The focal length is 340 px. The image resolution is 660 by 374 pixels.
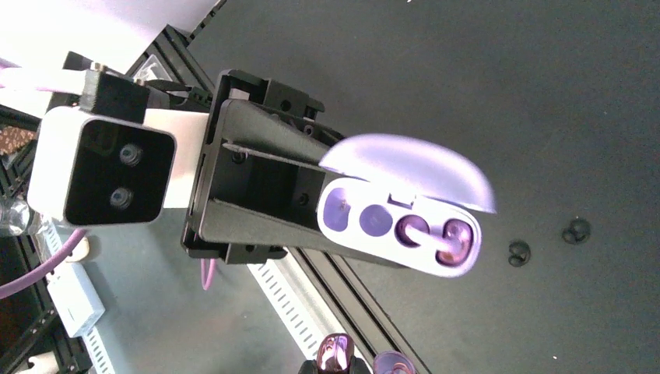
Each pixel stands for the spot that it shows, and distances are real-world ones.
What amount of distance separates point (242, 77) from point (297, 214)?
78mm

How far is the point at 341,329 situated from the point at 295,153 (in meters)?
0.365

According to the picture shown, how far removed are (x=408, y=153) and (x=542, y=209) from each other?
13.73 inches

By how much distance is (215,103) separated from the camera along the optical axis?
6.90 inches

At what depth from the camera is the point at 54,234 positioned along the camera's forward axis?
2.280 ft

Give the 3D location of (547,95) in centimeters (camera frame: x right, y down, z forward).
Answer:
(26.4, -11.1, 39.9)

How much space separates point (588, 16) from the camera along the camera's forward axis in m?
0.393

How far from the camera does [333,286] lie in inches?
18.26

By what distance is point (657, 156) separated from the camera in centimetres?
35.3

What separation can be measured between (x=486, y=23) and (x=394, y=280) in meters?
0.355

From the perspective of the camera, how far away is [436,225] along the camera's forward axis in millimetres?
128

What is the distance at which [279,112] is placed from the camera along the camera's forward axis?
0.592 ft

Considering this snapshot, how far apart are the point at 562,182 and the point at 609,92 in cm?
11.3

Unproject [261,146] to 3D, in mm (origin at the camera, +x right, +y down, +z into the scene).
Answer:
(-30, -19, 154)

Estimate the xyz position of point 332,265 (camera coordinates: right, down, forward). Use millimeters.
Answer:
(9, 107, 469)

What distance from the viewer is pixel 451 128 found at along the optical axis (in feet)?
1.426

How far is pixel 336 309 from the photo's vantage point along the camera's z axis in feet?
1.499

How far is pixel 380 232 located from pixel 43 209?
13.0 cm

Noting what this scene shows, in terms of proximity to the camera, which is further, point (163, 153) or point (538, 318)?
point (538, 318)

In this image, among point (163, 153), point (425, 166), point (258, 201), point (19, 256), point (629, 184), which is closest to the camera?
point (425, 166)

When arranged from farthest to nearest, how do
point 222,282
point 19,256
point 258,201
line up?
point 19,256, point 222,282, point 258,201

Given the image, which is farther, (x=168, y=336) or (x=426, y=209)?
(x=168, y=336)

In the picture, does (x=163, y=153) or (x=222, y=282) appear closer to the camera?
(x=163, y=153)
